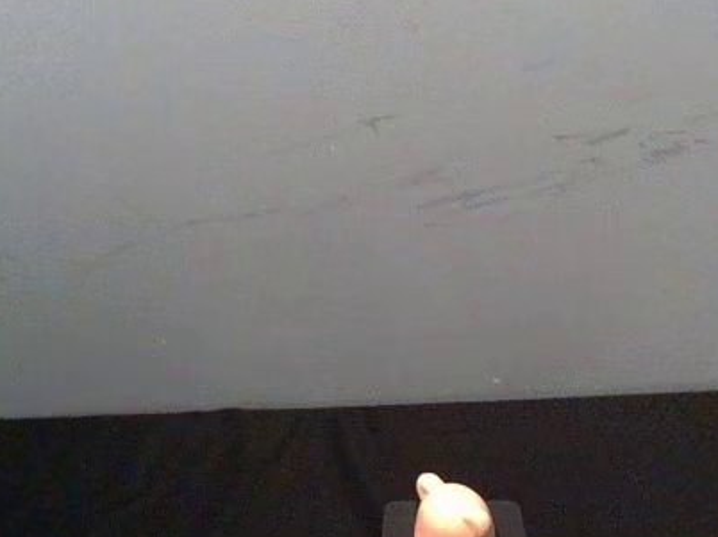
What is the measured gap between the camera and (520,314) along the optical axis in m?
0.461

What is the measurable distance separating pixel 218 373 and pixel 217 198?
178 mm

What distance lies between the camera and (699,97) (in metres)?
0.346

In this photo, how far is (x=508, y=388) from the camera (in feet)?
1.638

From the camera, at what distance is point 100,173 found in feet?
1.755

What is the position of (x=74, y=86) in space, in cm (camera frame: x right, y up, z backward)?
(-19.1, 12.3, -49.7)

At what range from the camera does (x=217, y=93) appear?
1.497 ft

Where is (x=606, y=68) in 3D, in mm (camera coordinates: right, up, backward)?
(127, 103, -356)

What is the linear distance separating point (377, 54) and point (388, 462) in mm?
269

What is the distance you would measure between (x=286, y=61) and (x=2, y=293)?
1.304 ft

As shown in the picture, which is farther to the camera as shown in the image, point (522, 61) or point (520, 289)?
point (520, 289)

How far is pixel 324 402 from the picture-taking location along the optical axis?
22.91 inches

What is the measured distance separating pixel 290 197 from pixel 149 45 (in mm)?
127

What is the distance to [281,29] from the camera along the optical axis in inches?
16.33

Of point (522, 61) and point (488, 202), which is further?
point (488, 202)

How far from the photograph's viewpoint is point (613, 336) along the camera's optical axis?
44.1 centimetres

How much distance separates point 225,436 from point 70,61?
306 millimetres

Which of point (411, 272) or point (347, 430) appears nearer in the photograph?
point (411, 272)

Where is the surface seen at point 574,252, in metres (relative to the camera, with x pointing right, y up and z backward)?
(0.131, 0.010, -0.420)

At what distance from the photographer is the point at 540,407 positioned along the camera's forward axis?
1.551 feet

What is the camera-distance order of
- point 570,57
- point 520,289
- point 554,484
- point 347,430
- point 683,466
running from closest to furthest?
point 570,57, point 683,466, point 554,484, point 520,289, point 347,430

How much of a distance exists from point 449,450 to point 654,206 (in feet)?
0.687

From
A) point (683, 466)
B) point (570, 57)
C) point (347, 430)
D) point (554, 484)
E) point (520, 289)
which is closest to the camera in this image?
point (570, 57)
